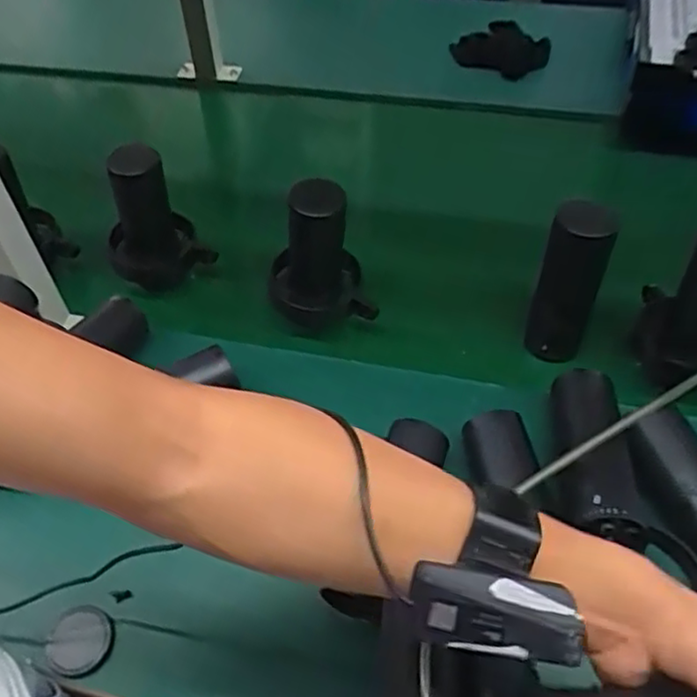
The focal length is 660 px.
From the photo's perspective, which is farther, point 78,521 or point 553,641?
point 78,521

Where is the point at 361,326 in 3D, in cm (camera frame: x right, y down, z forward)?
(1.3, -2.3, 70.0)

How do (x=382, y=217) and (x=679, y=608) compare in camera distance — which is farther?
(x=382, y=217)

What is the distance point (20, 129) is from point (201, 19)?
487 millimetres

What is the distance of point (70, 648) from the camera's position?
50.9cm

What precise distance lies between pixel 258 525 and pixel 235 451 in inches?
1.37

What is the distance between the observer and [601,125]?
97.8cm

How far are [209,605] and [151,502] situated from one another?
286mm

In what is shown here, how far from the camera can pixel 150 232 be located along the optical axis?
2.270ft

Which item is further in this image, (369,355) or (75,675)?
(369,355)

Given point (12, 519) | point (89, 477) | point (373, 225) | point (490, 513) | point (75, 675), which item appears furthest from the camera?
point (373, 225)

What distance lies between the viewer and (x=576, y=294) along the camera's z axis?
2.042 feet

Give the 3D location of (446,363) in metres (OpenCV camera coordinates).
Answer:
(0.099, 0.015, 0.680)

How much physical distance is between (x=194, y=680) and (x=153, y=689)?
31mm

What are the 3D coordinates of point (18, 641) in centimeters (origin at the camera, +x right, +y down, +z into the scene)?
(-26.1, 23.2, 50.8)

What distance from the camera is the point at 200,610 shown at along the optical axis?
532 mm

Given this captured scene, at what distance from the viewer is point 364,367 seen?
0.698 meters

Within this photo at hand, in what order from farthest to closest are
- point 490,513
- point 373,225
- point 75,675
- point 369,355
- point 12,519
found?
point 373,225 → point 369,355 → point 12,519 → point 75,675 → point 490,513

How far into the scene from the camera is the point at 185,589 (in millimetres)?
542

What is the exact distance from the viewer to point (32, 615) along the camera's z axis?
1.713ft

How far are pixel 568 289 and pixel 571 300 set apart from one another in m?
0.012

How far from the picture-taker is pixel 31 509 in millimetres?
597

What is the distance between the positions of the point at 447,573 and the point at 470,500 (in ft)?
0.139
